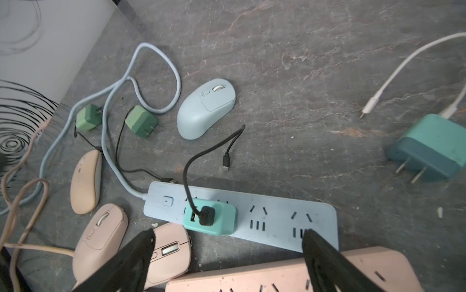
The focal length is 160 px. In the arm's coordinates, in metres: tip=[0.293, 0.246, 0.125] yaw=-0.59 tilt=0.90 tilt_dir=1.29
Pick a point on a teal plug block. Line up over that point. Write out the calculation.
Teal plug block: pixel (224, 227)
Where the gripper would land: (258, 228)
Error right in the picture ~ -0.022 m
Error up in the picture ~ 0.002 m
Picture right, in the arm's axes = (cos(yaw), sin(yaw)) = (cos(-0.59), sin(-0.59)) = (0.831, -0.556)
Picture up, in the arm's axes = (-sin(yaw), cos(yaw)) = (0.556, 0.831)
Move = error right * picture right + error up * picture up = -0.022 * (0.831, -0.556) + 0.002 * (0.556, 0.831) = (-0.017, 0.014) m
New position = tip + move = (0.293, 0.246) + (-0.017, 0.014) = (0.276, 0.260) m
Distance to move = sqrt((-0.017)**2 + 0.014**2) = 0.022 m
Lined up before the move (within 0.02 m)? 0.022 >= 0.02, so no
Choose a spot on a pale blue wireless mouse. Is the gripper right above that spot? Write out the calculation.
Pale blue wireless mouse: pixel (209, 102)
Where the gripper would land: (258, 228)
Error right in the picture ~ -0.061 m
Error up in the picture ~ 0.153 m
Picture right, in the arm's axes = (cos(yaw), sin(yaw)) = (cos(-0.59), sin(-0.59)) = (0.831, -0.556)
Picture up, in the arm's axes = (-sin(yaw), cos(yaw)) = (0.556, 0.831)
Move = error right * picture right + error up * picture up = -0.061 * (0.831, -0.556) + 0.153 * (0.556, 0.831) = (0.034, 0.161) m
New position = tip + move = (0.293, 0.246) + (0.034, 0.161) = (0.327, 0.407) m
Distance to move = sqrt(0.034**2 + 0.161**2) = 0.165 m
Lined up (within 0.02 m)? 0.165 >= 0.02, so no
